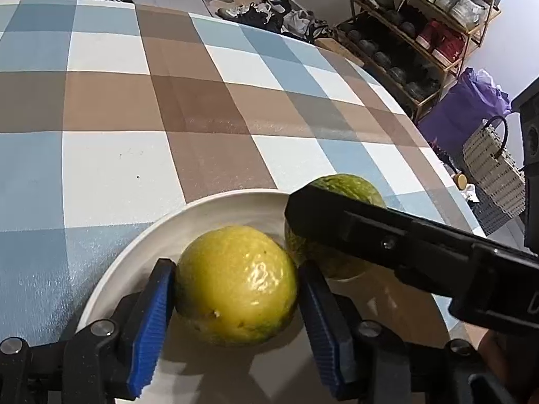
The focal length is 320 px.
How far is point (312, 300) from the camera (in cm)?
9.6
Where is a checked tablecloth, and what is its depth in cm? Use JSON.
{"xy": [40, 150], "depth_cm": 15.3}
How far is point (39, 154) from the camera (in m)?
0.151
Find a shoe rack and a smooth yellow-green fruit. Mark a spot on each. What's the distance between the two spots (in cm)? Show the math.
Shoe rack: at (428, 10), depth ≈ 116.6 cm
Smooth yellow-green fruit: at (236, 285), depth ≈ 9.7 cm
Gap across the image ≈ 126.6 cm
Depth gap = 116.6 - 9.7 = 106.9 cm
Total distance = √(gap across the image² + depth gap²) = √(126.6² + 106.9²) = 165.7 cm
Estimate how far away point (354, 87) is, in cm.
39.1
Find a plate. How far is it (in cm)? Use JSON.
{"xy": [122, 270], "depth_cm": 10.9}
